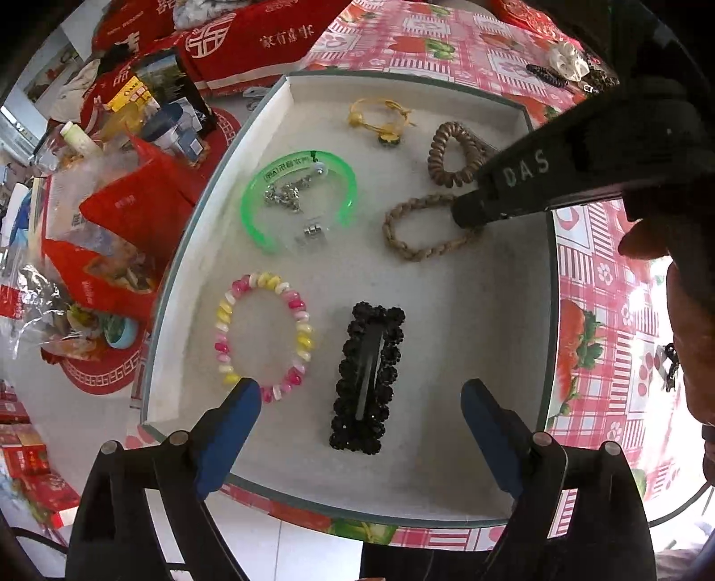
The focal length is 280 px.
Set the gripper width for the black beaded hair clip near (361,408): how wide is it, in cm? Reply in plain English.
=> The real-world width of the black beaded hair clip near (361,408) is close to 2.7 cm.
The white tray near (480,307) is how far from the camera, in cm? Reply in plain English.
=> Along the camera's viewing axis, the white tray near (480,307) is 14.8 cm out.
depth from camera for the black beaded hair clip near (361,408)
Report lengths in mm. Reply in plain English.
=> Looking through the camera, the black beaded hair clip near (361,408) is about 132 mm away.
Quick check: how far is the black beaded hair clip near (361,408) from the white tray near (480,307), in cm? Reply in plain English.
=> Going straight from the black beaded hair clip near (361,408) to the white tray near (480,307) covers 8.6 cm.
